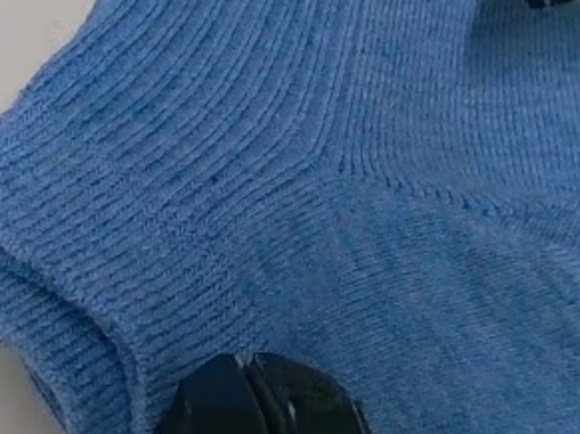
Pixel 220,204 has a depth from the camera of 107mm.
Pixel 288,247 has a depth from the camera of 107mm.
Pixel 262,363 has a depth from the camera of 88mm.
Pixel 24,331 has a depth from the camera of 88mm.
Pixel 182,269 has a depth from the camera of 98mm.
